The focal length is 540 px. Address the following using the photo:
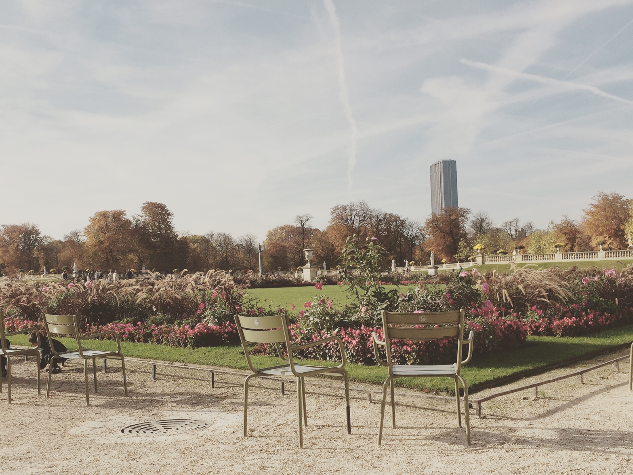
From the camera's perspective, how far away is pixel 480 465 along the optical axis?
3853mm

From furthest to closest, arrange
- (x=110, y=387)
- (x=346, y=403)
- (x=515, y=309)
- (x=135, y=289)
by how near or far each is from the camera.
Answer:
(x=135, y=289), (x=515, y=309), (x=110, y=387), (x=346, y=403)

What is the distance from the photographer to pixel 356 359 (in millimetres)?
8069

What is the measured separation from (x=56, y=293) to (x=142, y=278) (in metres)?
2.92

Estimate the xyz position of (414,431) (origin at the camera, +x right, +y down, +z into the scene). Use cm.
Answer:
(86, 170, 474)

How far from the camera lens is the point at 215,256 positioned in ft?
233

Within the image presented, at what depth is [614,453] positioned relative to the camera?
13.2ft

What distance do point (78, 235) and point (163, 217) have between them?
62.7 feet

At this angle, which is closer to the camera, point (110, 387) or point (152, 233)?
point (110, 387)

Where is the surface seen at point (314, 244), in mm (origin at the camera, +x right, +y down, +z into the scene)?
(-310, 911, 66938)

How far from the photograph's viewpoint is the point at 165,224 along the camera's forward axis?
2181 inches

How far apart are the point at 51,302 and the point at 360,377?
30.2ft

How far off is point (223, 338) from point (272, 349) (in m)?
1.80

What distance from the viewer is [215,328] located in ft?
34.6

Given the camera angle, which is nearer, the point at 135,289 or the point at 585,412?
the point at 585,412

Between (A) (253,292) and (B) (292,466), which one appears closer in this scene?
(B) (292,466)

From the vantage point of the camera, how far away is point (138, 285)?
45.5 ft

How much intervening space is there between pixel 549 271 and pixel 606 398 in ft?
22.7

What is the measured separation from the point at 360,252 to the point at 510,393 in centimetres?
375

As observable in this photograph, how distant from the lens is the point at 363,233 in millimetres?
63991

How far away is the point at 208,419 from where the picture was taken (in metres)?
5.32

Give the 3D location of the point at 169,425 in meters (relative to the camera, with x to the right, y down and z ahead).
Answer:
(-1.41, 1.79, 5.17)

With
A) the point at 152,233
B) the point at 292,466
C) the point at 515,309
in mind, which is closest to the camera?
the point at 292,466
